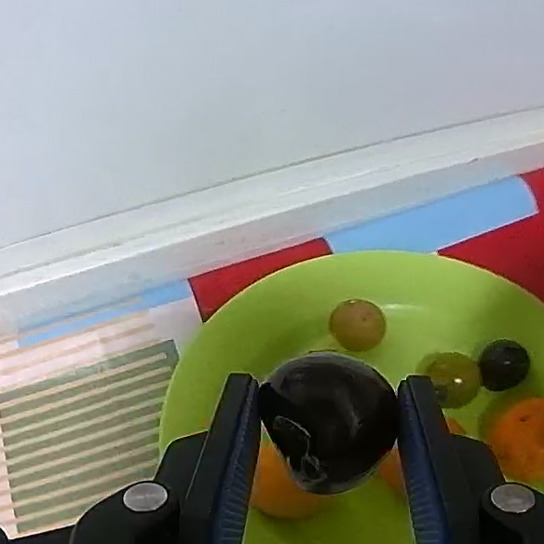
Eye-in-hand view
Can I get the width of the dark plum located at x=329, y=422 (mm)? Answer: 26 mm wide.
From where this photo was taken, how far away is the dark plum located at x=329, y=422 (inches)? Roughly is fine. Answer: Depth: 4 in.
